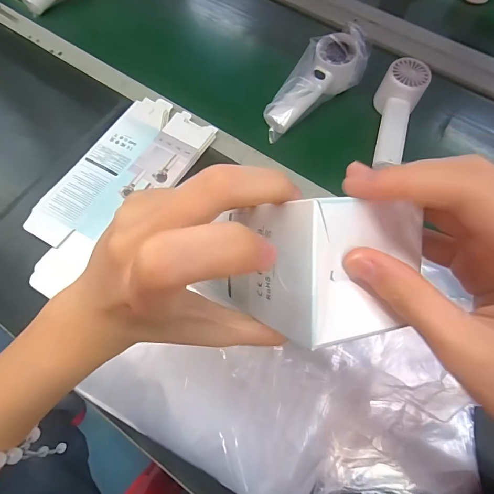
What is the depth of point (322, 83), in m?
0.447
